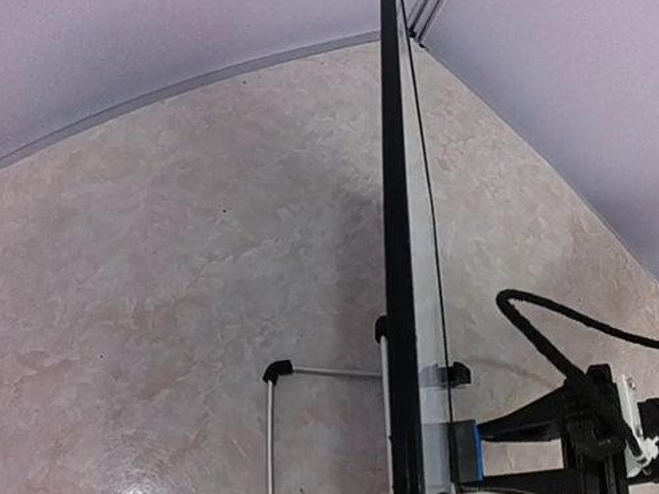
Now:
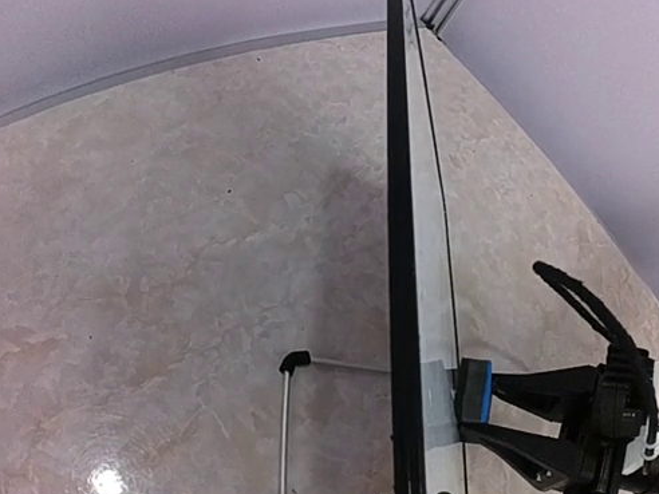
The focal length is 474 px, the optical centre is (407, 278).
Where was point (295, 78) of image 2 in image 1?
[281, 97]
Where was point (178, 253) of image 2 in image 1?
[179, 273]
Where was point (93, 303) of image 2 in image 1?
[102, 325]
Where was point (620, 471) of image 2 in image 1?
moved
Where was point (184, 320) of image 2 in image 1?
[188, 335]
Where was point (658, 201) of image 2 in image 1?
[650, 185]
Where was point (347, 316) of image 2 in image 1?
[344, 321]
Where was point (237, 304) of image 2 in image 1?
[238, 317]
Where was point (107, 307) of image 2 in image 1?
[116, 327]
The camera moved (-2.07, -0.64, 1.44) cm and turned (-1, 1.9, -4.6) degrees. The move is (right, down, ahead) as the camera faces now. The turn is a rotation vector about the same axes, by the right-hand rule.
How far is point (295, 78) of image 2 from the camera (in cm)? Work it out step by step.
Same point in image 1: (281, 97)
Lens distortion: too large to triangulate
Depth: about 49.0 cm
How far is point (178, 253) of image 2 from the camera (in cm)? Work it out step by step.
Same point in image 1: (179, 273)
Lens distortion: too large to triangulate
Depth: about 34.4 cm
